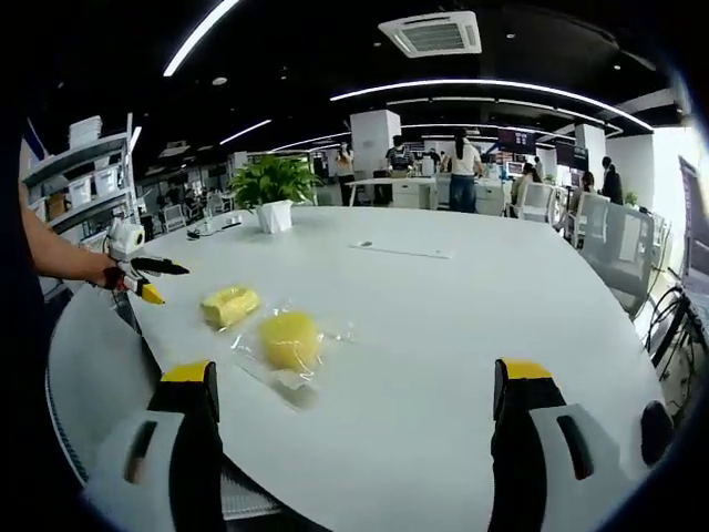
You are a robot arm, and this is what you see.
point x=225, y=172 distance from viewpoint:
532.3 centimetres.
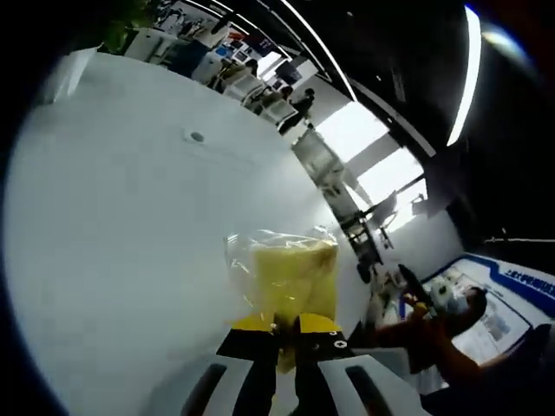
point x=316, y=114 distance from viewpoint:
356.4 centimetres.
